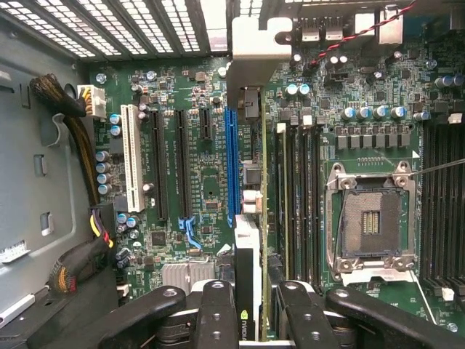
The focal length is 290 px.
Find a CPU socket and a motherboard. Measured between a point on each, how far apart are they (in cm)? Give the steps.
CPU socket: pixel (368, 207), depth ≈ 24.1 cm
Motherboard: pixel (354, 123), depth ≈ 23.6 cm
Gap across the image ≈ 7.2 cm
Depth gap = 24.1 - 23.6 = 0.5 cm
Distance = √(gap across the image² + depth gap²) = √(7.2² + 0.5²) = 7.2 cm
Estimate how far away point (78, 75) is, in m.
0.230
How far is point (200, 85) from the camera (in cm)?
23.5
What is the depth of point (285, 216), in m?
0.216
